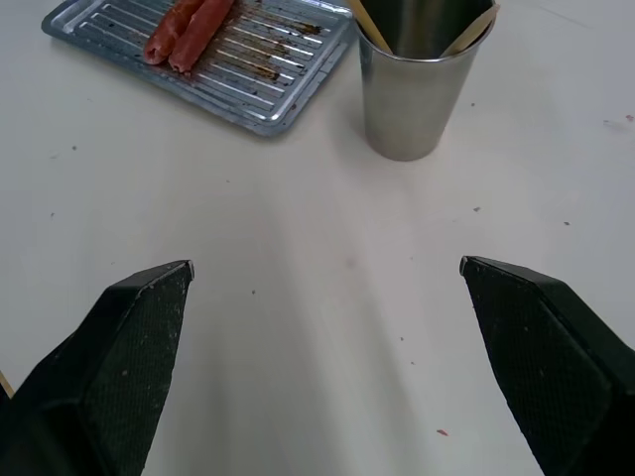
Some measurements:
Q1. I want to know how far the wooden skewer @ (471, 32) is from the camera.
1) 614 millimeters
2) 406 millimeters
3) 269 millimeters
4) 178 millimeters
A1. 4)

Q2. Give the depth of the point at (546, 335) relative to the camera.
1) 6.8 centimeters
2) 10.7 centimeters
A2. 1)

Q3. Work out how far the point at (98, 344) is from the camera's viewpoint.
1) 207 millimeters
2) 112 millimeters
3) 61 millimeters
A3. 3)

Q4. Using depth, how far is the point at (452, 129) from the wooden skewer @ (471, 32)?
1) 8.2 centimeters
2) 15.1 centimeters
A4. 1)

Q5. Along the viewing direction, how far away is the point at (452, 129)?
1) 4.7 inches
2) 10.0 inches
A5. 2)

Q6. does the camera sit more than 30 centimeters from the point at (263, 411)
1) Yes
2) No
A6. 2)

